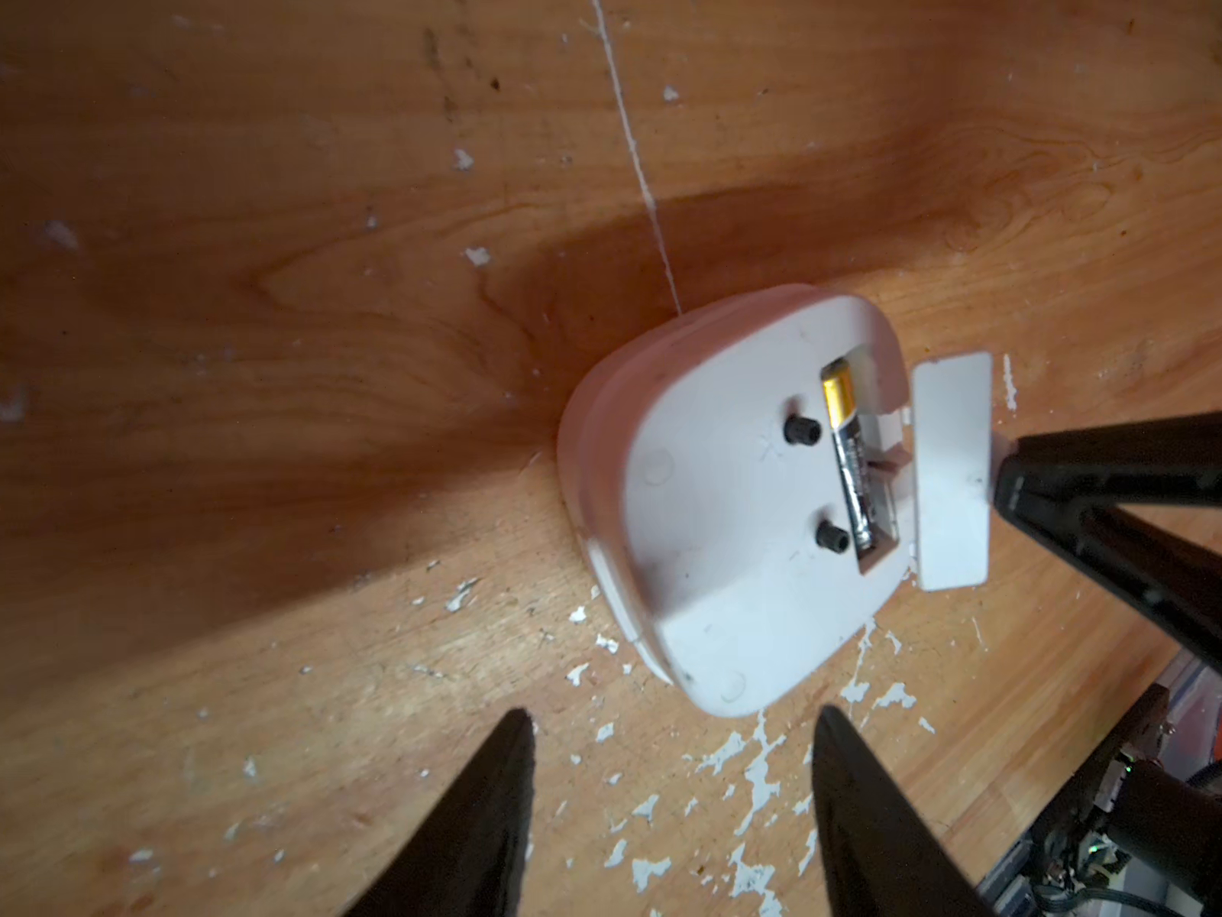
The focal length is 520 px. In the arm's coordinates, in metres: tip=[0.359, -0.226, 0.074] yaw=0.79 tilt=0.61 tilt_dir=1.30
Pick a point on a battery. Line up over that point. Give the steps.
Battery: pixel (853, 460)
Going straight down, the gripper lands at: (570, 610)
Gap right in the image: about 0.063 m
Gap up in the image: about 0.039 m
Image right, in the arm's axes = (cos(yaw), sin(yaw)) = (cos(0.79), sin(0.79)) = (0.704, 0.710)
Image up, in the arm's axes = (-sin(yaw), cos(yaw)) = (-0.710, 0.704)
Move = gap right * image right + gap up * image up = 0.063 * (0.704, 0.710) + 0.039 * (-0.710, 0.704) = (0.017, 0.072) m
Target = tip + move = (0.359, -0.226) + (0.017, 0.072) = (0.376, -0.154) m
Length of the move = sqrt(0.017^2 + 0.072^2) = 0.074 m
Already lined up (within 0.02 m)? 0.074 >= 0.02, so no
